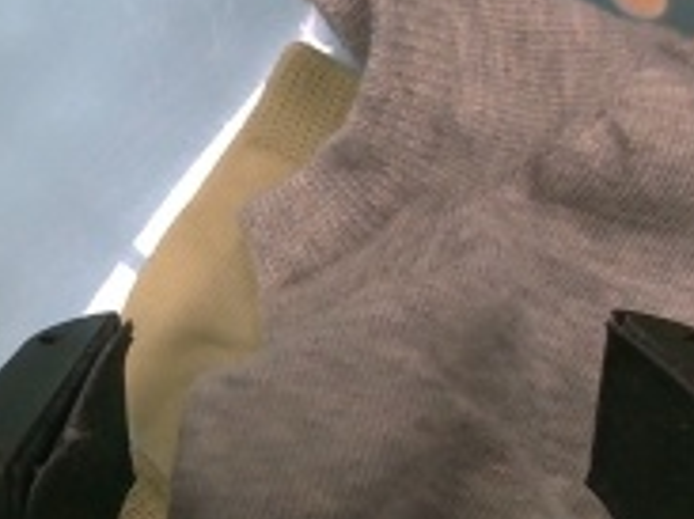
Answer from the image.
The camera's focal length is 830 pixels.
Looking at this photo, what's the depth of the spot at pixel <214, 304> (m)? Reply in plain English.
The distance between the lens and the spot at pixel <214, 304> is 0.127 m.
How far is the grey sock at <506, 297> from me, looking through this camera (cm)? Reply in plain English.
The grey sock at <506, 297> lies at roughly 11.3 cm from the camera.
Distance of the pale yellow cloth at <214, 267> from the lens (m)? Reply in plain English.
The range from the camera to the pale yellow cloth at <214, 267> is 0.128 m.
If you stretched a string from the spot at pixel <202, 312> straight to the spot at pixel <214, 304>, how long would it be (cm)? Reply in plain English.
From the spot at pixel <202, 312> to the spot at pixel <214, 304> it is 0.2 cm.
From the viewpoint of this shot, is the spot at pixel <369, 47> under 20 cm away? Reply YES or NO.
YES
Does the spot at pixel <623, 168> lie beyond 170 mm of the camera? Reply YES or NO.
NO
